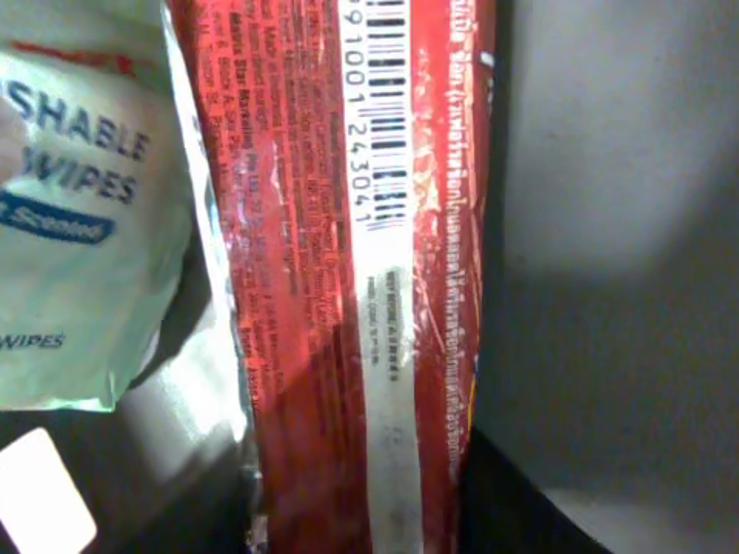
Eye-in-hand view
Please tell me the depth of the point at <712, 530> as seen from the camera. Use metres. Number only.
0.092

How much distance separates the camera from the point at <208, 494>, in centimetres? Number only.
6.6

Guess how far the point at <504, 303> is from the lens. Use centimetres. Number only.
8.7

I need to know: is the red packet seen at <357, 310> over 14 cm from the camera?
no

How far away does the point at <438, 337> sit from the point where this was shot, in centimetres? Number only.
6.8

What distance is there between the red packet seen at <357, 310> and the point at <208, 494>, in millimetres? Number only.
32

